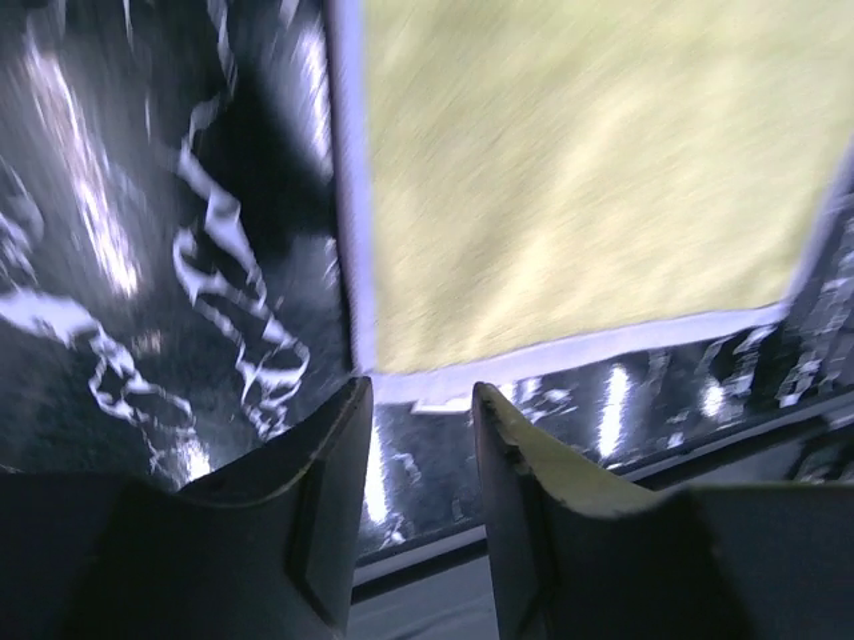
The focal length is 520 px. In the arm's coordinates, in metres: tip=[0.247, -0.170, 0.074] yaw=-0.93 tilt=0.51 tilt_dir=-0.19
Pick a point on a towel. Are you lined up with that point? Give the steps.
Towel: at (579, 183)
Where the gripper would land: (361, 298)
Error right in the picture ~ 0.087 m
Error up in the picture ~ 0.038 m
Picture right, in the arm's axes = (cos(yaw), sin(yaw)) = (cos(-0.93), sin(-0.93)) = (0.598, -0.802)
Picture up, in the arm's axes = (-sin(yaw), cos(yaw)) = (0.802, 0.598)
Move = error right * picture right + error up * picture up = 0.087 * (0.598, -0.802) + 0.038 * (0.802, 0.598) = (0.083, -0.047) m
New position = tip + move = (0.247, -0.170) + (0.083, -0.047) = (0.330, -0.217) m
Distance to move = sqrt(0.083**2 + (-0.047)**2) = 0.095 m
Lined up (within 0.02 m)? 0.095 >= 0.02, so no
